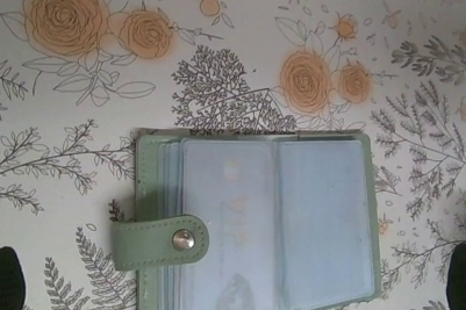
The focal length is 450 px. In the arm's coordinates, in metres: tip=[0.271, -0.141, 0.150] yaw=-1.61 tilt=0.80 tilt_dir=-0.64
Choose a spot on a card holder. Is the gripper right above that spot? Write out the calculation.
Card holder: pixel (277, 211)
Spot straight below the gripper: (85, 222)
Offset right in the picture ≈ 0.102 m
Offset up in the picture ≈ 0.001 m
Picture right, in the arm's axes = (cos(yaw), sin(yaw)) = (cos(-1.61), sin(-1.61)) = (-0.039, -0.999)
Picture up, in the arm's axes = (-sin(yaw), cos(yaw)) = (0.999, -0.039)
Move = offset right × picture right + offset up × picture up = 0.102 × (-0.039, -0.999) + 0.001 × (0.999, -0.039) = (-0.003, -0.102) m
Goal = tip + move = (0.271, -0.141) + (-0.003, -0.102) = (0.268, -0.243) m
Distance to move = √((-0.003)² + (-0.102)²) = 0.102 m
Lined up (within 0.02 m)? 0.102 ≥ 0.02, so no
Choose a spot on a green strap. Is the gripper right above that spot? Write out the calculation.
Green strap: pixel (143, 245)
Spot straight below the gripper: (85, 222)
Offset right in the picture ≈ 0.022 m
Offset up in the picture ≈ -0.010 m
Picture right, in the arm's axes = (cos(yaw), sin(yaw)) = (cos(-1.61), sin(-1.61)) = (-0.039, -0.999)
Picture up, in the arm's axes = (-sin(yaw), cos(yaw)) = (0.999, -0.039)
Move = offset right × picture right + offset up × picture up = 0.022 × (-0.039, -0.999) + (-0.010) × (0.999, -0.039) = (-0.011, -0.022) m
Goal = tip + move = (0.271, -0.141) + (-0.011, -0.022) = (0.260, -0.163) m
Distance to move = √((-0.011)² + (-0.022)²) = 0.025 m
Lined up (within 0.02 m)? 0.025 ≥ 0.02, so no
